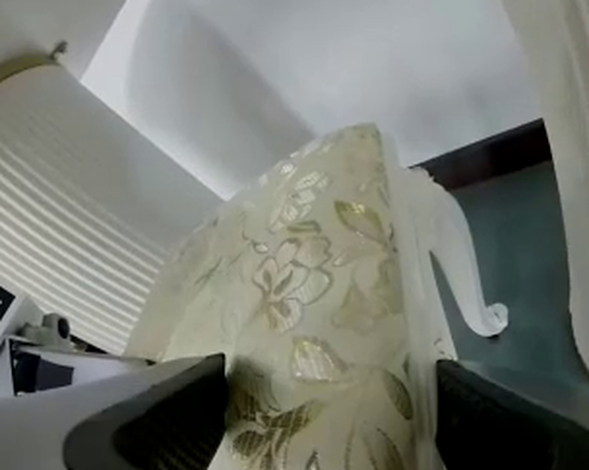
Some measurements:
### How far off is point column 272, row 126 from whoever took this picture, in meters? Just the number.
0.626

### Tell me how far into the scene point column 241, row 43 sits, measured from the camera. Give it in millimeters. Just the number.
484

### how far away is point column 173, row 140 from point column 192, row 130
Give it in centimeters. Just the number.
8.5

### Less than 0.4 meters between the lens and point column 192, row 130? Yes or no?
no

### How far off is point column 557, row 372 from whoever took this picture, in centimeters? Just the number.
27.8

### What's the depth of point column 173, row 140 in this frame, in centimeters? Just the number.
74.7

